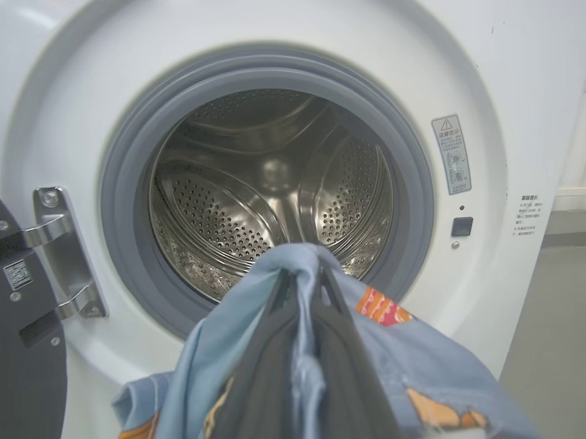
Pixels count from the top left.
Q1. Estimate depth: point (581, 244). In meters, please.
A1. 1.15

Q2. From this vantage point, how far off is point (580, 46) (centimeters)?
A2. 23

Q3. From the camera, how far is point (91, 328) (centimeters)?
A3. 32

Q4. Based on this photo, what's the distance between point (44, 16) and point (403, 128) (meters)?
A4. 0.28

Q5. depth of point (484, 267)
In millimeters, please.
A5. 320

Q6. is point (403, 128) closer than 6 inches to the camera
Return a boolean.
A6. false

